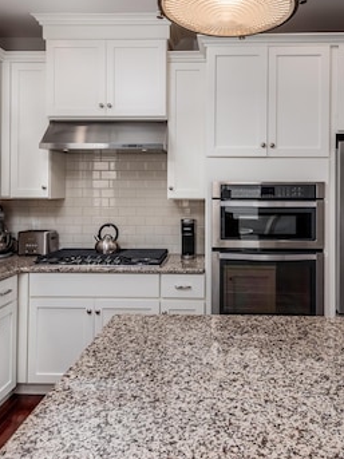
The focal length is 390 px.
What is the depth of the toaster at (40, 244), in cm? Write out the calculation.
Edge pixels: (16, 243), (59, 243)
Actual size ≈ 33.5 cm
Size in pixels = 59 − 16 = 43 px
Distance from the camera = focal length × actual size ÷ size in pixels = 390 × 33.5 ÷ 43 = 303.8 cm
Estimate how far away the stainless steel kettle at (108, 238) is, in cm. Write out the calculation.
Edge pixels: (106, 222), (106, 254)
Actual size ≈ 25.7 cm
Size in pixels = 254 − 222 = 32 px
Distance from the camera = focal length × actual size ÷ size in pixels = 390 × 25.7 ÷ 32 = 313.2 cm
